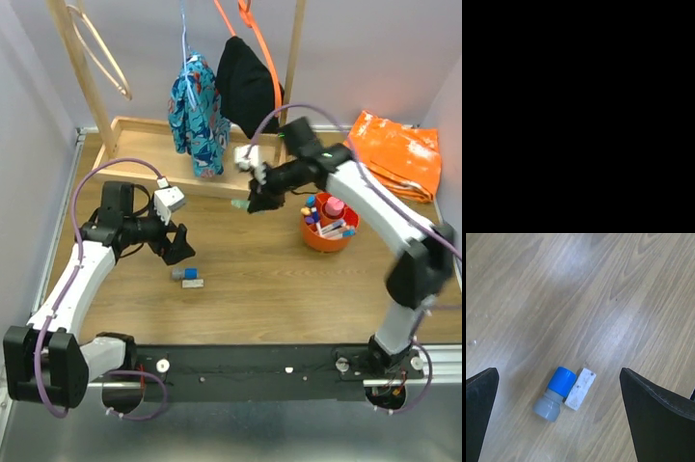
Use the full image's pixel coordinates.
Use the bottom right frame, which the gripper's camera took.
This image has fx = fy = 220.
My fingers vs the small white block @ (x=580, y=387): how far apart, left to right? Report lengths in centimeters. Right 2.3 cm.
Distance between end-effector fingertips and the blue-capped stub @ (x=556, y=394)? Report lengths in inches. 4.7 in.
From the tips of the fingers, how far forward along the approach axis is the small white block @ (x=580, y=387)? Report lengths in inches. 2.3 in.
